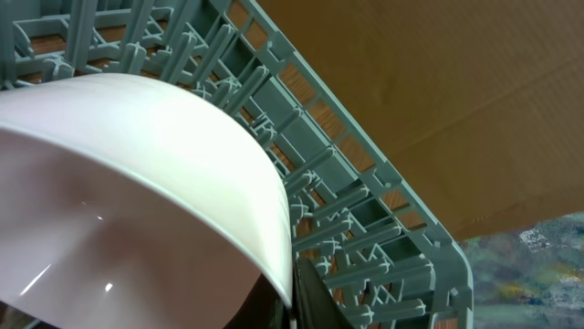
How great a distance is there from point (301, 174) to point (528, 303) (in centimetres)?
56.6

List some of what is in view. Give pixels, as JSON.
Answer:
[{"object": "bowl", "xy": [137, 201]}]

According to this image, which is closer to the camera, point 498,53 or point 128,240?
point 128,240

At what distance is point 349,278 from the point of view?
303mm

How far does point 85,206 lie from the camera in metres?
0.14

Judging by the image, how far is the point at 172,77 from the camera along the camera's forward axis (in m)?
0.28

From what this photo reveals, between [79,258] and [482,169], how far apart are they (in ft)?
1.72

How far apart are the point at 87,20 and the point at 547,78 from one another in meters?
0.50

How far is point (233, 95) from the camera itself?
31.9 centimetres

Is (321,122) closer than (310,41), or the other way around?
(321,122)

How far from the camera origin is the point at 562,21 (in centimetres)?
33.8

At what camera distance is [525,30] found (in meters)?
0.36

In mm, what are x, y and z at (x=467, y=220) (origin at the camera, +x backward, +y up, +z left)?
(-526, -102, -319)

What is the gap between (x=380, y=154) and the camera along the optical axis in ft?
1.10

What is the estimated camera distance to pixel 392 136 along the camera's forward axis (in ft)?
1.65

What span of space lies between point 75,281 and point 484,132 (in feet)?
1.65

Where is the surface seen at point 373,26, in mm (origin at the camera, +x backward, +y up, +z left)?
(-426, 197, -122)

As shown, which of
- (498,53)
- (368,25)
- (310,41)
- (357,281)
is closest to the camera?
(357,281)
